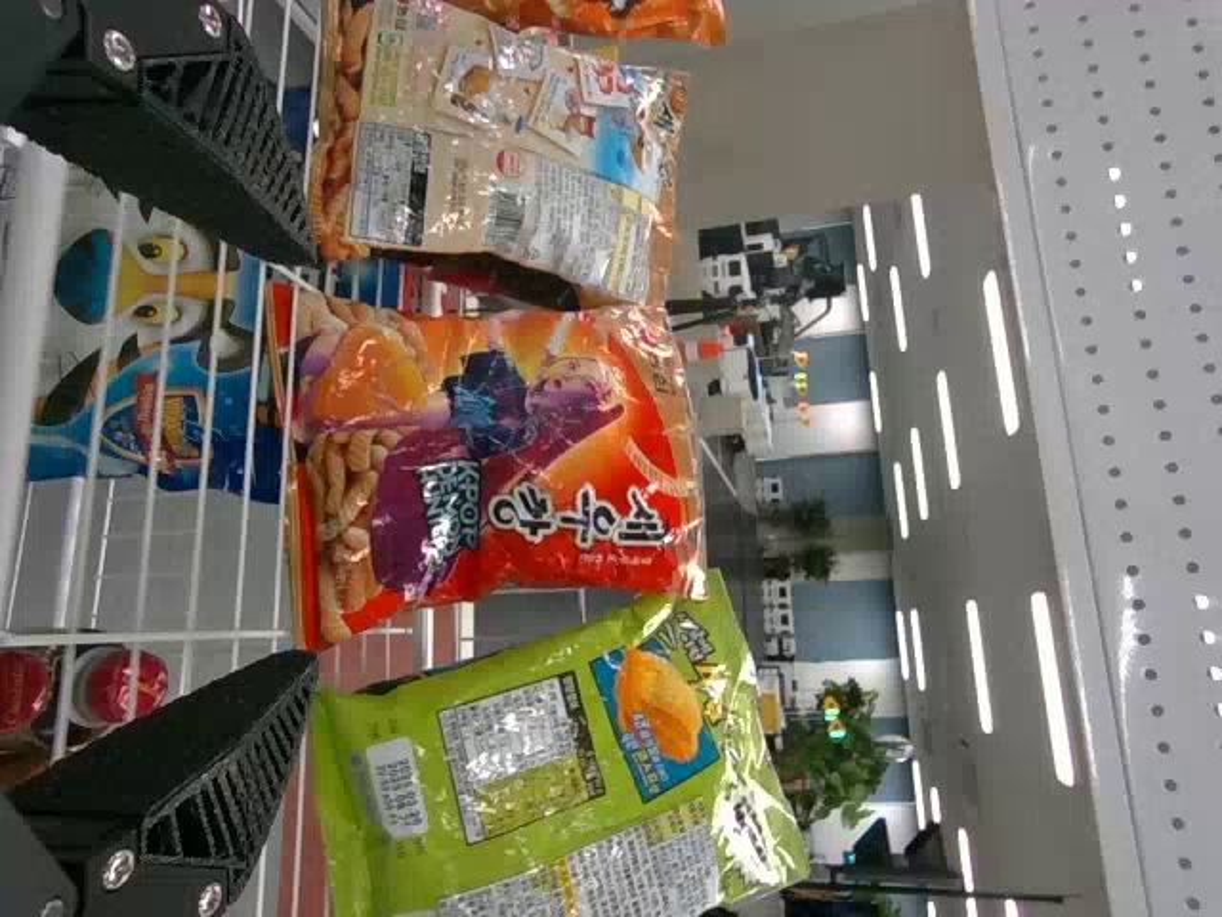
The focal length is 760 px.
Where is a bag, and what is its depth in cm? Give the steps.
Pixel: (583, 772)
Endpoints: (328, 858), (758, 728)
Apparent size = √((758 - 328)² + (858 - 728)²) = 449 px
Real size ≈ 22.0 cm
Depth = focal length · real size / apparent size = 760 · 22.0 / 449 = 37.2 cm
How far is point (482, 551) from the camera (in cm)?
36.4
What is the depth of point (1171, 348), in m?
0.356
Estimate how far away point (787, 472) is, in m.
7.210
